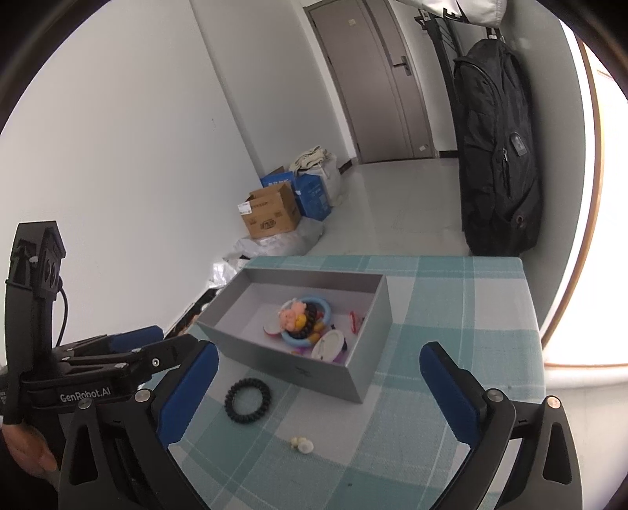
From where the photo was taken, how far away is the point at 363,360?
16.8 cm

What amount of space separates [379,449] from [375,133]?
8.513 ft

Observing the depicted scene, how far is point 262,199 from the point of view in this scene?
44.85 inches

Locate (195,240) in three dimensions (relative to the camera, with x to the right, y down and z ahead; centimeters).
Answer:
(-60.9, -15.8, 106.4)

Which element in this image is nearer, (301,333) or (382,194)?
(301,333)

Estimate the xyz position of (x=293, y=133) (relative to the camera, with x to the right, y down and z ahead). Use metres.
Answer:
(-0.200, -1.060, 1.616)

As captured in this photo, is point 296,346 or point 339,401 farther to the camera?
point 296,346

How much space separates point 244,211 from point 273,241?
225mm

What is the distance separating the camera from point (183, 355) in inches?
5.18

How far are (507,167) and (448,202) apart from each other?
1.10m

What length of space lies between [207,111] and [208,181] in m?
0.41

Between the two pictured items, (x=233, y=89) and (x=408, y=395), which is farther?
(x=233, y=89)

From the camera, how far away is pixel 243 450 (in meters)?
0.16

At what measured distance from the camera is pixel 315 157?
1.39 m

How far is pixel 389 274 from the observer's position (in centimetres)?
29.9

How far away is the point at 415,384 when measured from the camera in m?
0.17

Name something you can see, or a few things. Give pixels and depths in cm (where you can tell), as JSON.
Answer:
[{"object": "small pale earring", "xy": [301, 443], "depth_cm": 15.4}, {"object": "black beaded bracelet", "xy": [247, 400]}, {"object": "grey open box", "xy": [298, 363], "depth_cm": 16.8}]

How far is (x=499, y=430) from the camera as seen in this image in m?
0.04
